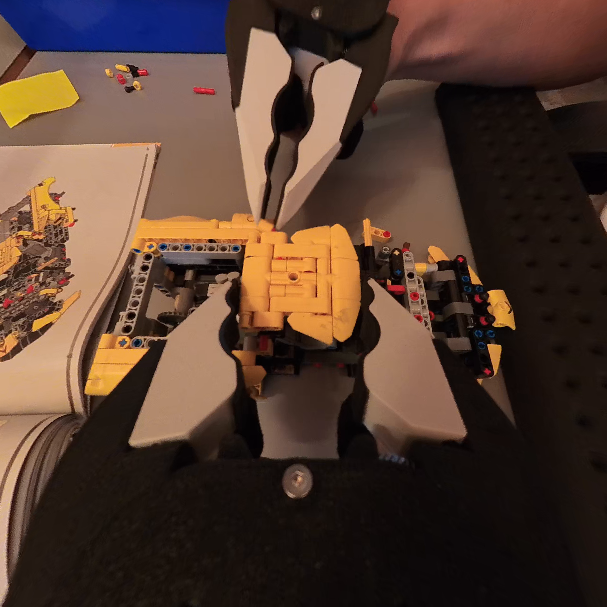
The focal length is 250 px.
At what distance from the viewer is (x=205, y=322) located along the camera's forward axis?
9.7 centimetres

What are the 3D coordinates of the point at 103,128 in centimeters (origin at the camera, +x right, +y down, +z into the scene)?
(-21.4, -18.8, 27.3)

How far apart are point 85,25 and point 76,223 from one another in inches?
10.86

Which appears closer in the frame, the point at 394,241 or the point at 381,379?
the point at 381,379

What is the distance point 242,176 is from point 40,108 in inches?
9.87

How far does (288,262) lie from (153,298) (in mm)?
128

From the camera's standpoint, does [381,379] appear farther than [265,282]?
No

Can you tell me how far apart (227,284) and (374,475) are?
3.86 inches

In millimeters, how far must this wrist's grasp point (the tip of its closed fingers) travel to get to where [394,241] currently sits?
111

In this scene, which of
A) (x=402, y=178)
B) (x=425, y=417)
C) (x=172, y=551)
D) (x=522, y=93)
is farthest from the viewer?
(x=522, y=93)

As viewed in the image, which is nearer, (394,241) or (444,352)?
(444,352)

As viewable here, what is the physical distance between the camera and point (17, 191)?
0.239m

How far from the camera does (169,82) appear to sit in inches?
11.93

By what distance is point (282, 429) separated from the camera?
6.52 inches

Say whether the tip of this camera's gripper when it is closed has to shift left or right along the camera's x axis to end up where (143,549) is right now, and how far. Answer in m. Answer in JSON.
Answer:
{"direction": "left", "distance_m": 0.026}

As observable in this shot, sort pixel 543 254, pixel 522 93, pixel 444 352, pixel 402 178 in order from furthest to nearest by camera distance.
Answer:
pixel 522 93
pixel 402 178
pixel 543 254
pixel 444 352

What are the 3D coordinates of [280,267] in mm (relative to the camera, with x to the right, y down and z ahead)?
(-12, -19, 135)

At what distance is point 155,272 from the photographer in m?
0.166

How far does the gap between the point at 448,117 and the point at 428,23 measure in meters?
0.081

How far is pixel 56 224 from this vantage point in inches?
8.84

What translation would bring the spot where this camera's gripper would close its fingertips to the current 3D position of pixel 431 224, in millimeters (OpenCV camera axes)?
(114, -56, 74)

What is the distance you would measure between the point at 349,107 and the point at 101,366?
0.200 meters

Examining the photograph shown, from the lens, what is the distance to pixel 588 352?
164 mm

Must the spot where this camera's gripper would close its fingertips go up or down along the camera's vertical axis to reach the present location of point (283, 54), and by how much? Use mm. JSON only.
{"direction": "up", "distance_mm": 123}

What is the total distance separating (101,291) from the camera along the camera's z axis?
0.618ft

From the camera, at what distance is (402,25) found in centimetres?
20.8

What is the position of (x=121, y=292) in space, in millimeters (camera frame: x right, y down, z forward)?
(-146, -9, 205)
